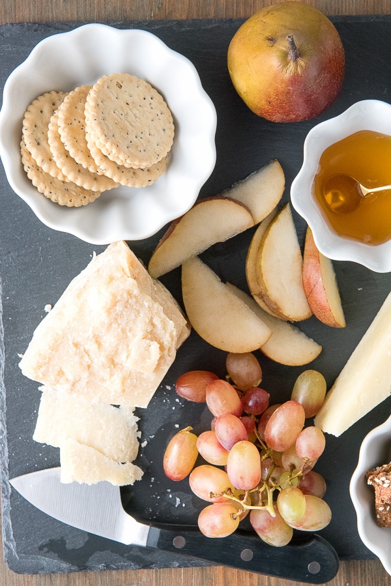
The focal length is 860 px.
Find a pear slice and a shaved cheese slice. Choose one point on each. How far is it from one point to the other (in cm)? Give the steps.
Pear slice: pixel (282, 268), depth ~ 46.9 cm
Shaved cheese slice: pixel (87, 424), depth ~ 46.9 cm
Offset across the image ~ 13.7 cm
Depth offset = 46.9 - 46.9 = 0.0 cm
Total distance = sqrt(offset across the image**2 + depth offset**2) = sqrt(13.7**2 + 0.0**2) = 13.7 cm
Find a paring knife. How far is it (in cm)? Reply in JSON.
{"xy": [171, 538], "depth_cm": 47.1}
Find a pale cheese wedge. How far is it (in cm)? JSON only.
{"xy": [108, 333], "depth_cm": 43.7}
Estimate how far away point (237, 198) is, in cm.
47.1
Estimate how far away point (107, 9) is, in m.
0.473
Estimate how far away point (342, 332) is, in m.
0.486
